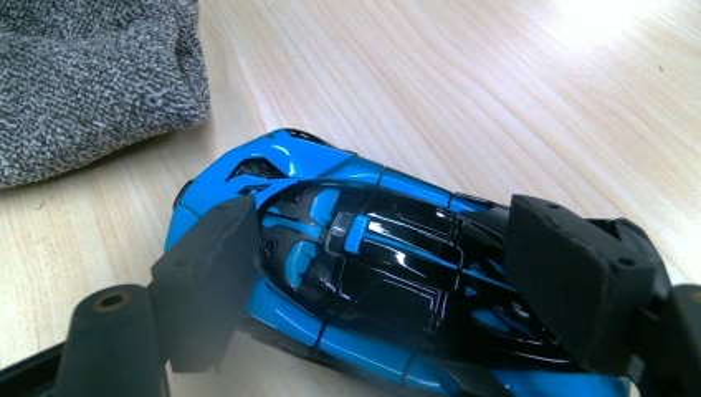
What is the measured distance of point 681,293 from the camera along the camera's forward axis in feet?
0.189

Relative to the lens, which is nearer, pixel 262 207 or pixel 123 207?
pixel 262 207

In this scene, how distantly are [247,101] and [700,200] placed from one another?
203 mm

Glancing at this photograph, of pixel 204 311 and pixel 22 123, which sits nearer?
pixel 204 311

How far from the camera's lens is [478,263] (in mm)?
90

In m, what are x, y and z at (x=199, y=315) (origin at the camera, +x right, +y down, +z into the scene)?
(-0.026, 0.020, 0.062)

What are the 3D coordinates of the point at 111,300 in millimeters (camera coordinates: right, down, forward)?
(-39, 17, 59)

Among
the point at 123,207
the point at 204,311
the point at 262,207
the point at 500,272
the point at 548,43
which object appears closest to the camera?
the point at 204,311

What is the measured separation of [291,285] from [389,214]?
0.035 metres

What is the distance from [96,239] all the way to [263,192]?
0.068 metres

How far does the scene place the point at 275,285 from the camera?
0.324 ft

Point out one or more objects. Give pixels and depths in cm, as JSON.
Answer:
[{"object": "cloth", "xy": [91, 75], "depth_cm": 13.1}, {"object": "car", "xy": [364, 255], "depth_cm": 10.2}]

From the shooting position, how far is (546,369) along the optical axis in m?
0.083

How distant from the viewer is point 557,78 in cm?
18.5

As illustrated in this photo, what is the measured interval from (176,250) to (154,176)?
0.090 meters

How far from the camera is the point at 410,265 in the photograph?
0.330 ft

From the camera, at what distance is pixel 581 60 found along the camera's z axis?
0.636 feet

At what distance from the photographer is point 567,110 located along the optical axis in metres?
0.175
